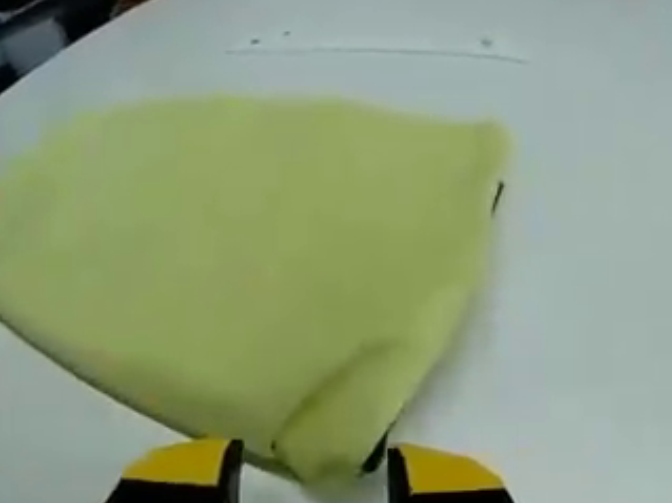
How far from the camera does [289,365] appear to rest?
15.2cm

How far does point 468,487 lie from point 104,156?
0.304 meters

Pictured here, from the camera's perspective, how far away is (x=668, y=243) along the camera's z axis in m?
0.170

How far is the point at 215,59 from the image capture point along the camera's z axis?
40.2 cm

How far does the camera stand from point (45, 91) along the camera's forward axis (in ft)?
1.545

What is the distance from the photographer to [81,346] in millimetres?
171

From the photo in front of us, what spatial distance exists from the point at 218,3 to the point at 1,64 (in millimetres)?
2126

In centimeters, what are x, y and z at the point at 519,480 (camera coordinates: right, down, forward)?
(5.8, 7.1, 11.7)

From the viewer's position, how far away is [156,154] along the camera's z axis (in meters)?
0.272

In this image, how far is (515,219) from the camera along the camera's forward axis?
194mm

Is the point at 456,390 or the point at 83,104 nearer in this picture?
the point at 456,390

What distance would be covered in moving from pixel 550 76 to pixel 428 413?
27.7 cm

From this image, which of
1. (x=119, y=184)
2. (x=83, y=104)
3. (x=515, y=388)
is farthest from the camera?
(x=83, y=104)

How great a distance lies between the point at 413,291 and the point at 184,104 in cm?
25.4

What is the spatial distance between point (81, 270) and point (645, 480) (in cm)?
26.4

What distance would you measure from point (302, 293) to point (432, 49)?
0.892 ft

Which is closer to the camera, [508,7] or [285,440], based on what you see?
[285,440]

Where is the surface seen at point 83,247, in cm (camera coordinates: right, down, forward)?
(-14.0, -0.2, 21.8)

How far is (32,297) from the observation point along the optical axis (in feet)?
0.642

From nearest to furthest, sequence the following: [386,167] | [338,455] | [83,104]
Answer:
[338,455], [386,167], [83,104]

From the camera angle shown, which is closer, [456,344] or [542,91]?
[456,344]

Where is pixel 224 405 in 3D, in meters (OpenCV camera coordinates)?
(-0.038, 0.054, 0.144)

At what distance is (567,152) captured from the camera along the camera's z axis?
22.6 centimetres
